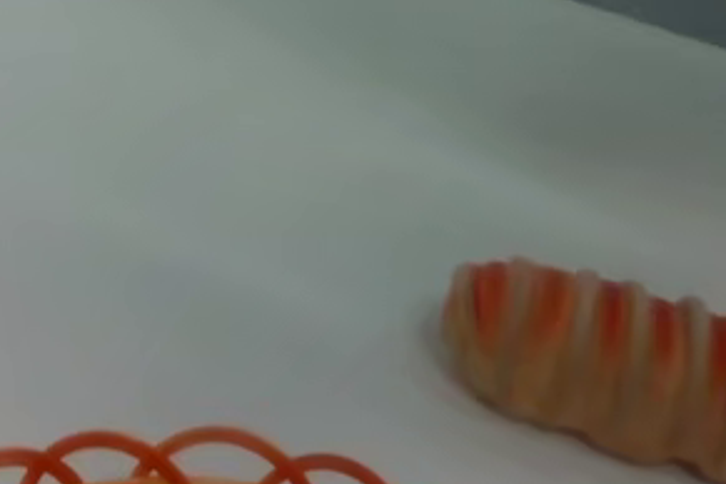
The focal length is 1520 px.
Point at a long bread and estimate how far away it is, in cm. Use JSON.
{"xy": [679, 382], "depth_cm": 43.1}
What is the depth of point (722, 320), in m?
0.453
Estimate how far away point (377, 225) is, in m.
0.551
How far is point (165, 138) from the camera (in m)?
0.584
